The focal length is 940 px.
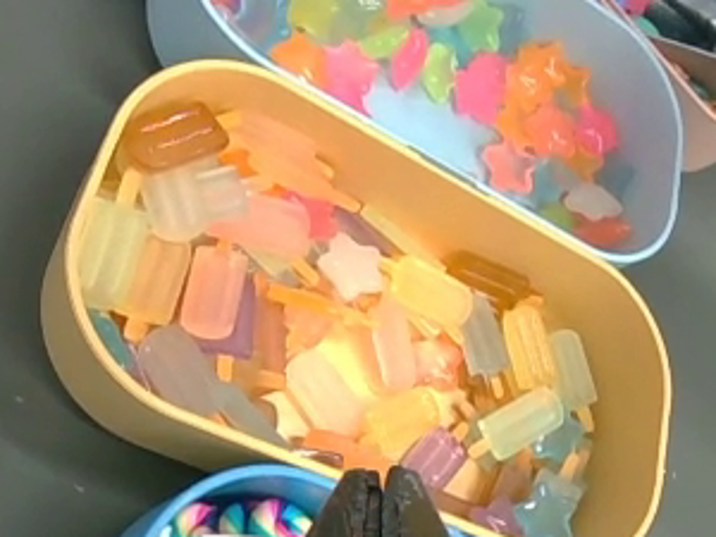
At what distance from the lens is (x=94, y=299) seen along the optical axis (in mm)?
230

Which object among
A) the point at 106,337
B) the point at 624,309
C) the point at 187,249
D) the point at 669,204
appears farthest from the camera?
the point at 669,204

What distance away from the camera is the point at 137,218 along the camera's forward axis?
0.24 m

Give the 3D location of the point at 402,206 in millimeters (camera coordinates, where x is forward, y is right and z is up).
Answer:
(295, 14, 19)

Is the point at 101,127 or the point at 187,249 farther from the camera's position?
the point at 101,127

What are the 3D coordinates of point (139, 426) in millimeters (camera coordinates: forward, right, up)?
(226, -53, -39)

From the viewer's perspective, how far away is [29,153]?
26.5 cm

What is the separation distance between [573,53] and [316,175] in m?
0.14

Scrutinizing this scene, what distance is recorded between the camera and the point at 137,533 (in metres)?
0.21

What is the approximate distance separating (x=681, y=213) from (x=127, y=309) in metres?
0.26

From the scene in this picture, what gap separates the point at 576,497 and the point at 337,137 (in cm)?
13.7

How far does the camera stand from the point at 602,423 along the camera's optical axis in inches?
12.22

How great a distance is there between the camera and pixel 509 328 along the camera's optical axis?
30.9 centimetres

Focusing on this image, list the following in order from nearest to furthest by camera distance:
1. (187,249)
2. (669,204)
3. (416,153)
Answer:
(187,249)
(416,153)
(669,204)

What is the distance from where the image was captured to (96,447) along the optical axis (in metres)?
0.24

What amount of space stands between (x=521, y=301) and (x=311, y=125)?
0.315ft

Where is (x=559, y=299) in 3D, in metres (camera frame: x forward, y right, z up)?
(0.318, 0.069, -0.011)

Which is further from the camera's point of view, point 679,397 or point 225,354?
point 679,397

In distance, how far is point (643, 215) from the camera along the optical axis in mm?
340

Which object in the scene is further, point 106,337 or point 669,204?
point 669,204

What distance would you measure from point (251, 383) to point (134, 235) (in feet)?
0.16

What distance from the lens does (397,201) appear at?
0.29 m

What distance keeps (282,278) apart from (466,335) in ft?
0.23
